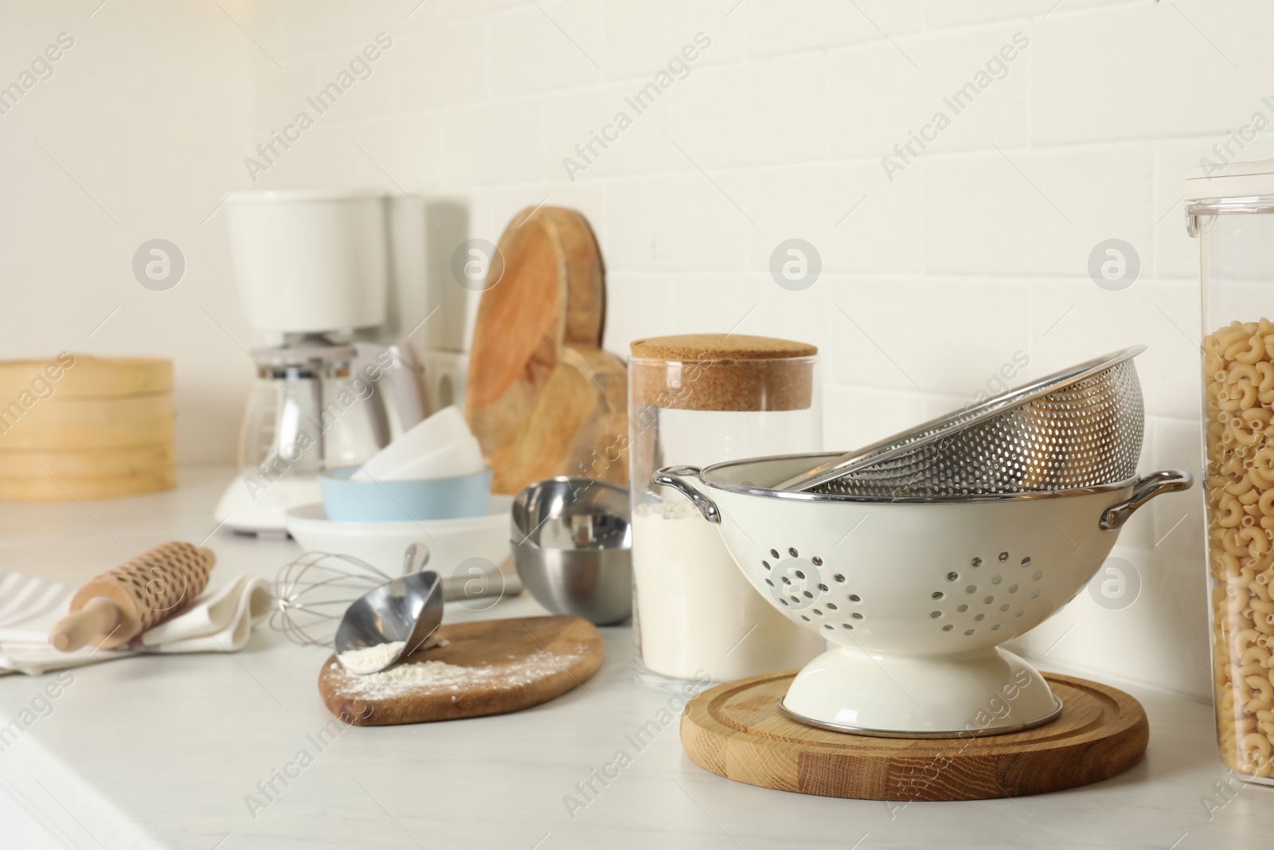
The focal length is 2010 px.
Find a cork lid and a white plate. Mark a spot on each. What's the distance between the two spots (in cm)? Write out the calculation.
Cork lid: pixel (719, 346), depth ≈ 121.7 cm
White plate: pixel (404, 534), depth ≈ 148.1 cm
Gap in the image plane ≈ 25.6 cm
Depth gap = 148.1 − 121.7 = 26.4 cm
Distance = √(gap in the image plane² + depth gap²) = √(25.6² + 26.4²) = 36.8 cm
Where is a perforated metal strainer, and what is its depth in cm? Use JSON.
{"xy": [1006, 442], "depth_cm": 105.4}
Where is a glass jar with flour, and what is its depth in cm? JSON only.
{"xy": [674, 533], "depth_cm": 123.0}
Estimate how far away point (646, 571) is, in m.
1.25
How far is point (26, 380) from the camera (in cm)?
201.2
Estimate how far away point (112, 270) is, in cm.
222.8
